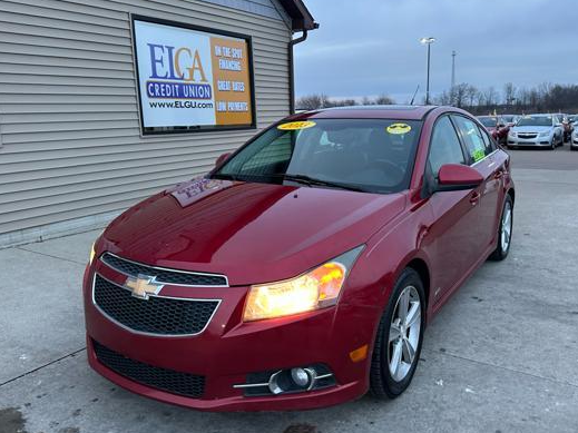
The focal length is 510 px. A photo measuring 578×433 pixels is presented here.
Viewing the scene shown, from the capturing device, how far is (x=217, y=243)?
251cm

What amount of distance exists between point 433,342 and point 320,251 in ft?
5.12

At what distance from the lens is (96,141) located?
6.95m

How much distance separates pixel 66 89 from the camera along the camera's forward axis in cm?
649

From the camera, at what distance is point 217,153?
29.4ft

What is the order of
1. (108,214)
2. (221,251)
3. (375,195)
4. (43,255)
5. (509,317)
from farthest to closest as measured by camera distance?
(108,214) > (43,255) > (509,317) > (375,195) > (221,251)

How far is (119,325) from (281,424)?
951mm

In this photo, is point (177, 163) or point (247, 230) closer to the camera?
point (247, 230)

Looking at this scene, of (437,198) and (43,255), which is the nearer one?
(437,198)

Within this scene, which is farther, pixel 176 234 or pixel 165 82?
pixel 165 82

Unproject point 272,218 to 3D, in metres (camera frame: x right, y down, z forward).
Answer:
(-0.09, 0.01, 2.73)

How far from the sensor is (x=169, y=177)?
8111 mm

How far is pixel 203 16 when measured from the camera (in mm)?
8403

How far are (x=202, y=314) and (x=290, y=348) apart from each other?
1.37 feet

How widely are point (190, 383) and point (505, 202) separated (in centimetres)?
386

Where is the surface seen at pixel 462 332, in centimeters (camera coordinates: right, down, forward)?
(124, 83, 364)

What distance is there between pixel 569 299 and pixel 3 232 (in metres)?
5.92

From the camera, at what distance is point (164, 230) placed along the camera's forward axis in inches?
109

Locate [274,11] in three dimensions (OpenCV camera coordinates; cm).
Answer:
(-28, -398, 995)

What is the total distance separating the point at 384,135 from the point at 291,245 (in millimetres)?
1507

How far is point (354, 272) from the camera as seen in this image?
2397 millimetres

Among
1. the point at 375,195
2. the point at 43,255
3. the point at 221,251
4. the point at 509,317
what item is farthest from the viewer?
the point at 43,255

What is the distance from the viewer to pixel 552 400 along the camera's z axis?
2.77m
